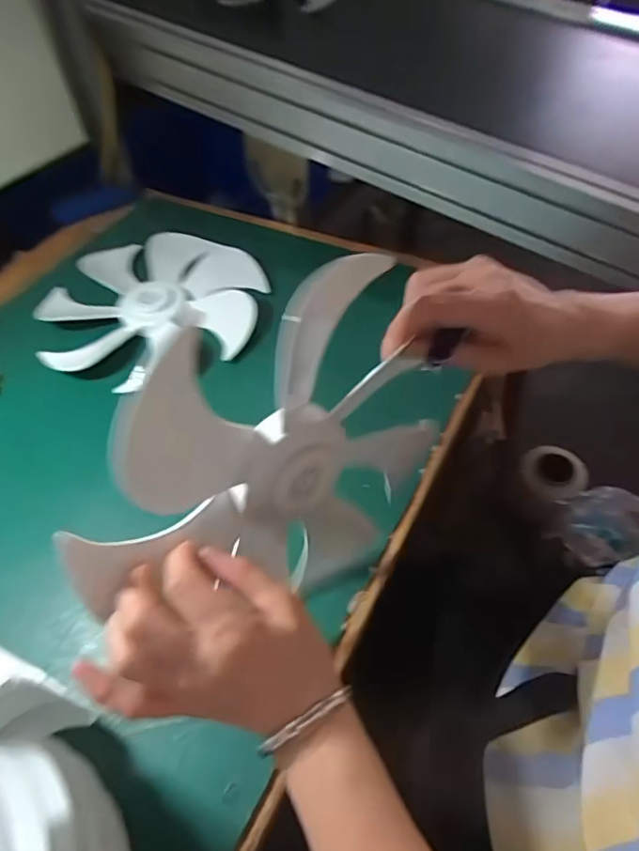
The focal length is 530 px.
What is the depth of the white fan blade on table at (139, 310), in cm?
67.4
